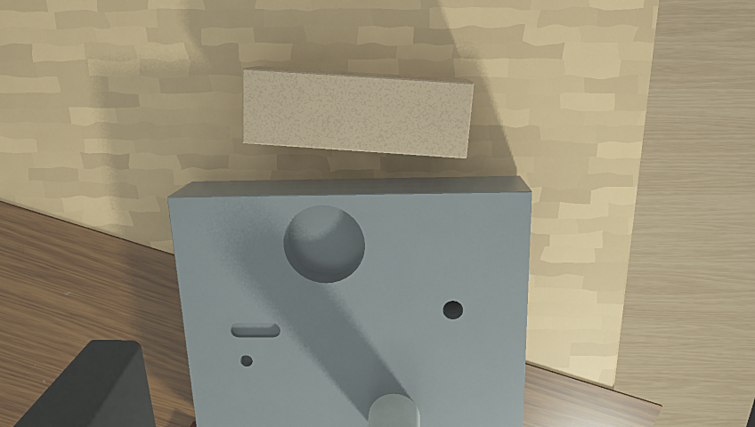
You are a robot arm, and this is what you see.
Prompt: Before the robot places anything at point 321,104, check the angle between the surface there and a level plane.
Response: 0 deg

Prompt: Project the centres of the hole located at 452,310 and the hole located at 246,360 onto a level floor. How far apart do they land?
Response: 134 millimeters

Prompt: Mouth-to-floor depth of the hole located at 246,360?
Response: 5 millimeters

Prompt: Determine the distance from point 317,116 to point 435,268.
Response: 112 millimeters

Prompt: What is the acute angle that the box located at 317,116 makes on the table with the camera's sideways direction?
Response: 3 deg

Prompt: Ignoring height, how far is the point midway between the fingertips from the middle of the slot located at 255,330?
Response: 154 millimeters

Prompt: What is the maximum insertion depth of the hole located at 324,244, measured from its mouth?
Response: 15 millimeters

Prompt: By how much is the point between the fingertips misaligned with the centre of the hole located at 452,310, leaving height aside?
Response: 100 millimeters

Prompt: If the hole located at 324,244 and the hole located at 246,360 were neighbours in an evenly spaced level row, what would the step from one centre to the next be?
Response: 93 millimeters

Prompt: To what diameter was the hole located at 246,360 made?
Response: 8 millimeters

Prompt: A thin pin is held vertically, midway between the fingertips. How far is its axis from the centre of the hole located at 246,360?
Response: 175 millimeters

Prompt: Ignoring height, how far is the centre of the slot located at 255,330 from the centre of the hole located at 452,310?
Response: 122 millimeters

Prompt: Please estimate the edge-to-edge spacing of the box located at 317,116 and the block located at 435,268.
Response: 18 millimeters

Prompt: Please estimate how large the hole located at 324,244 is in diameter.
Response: 49 millimeters

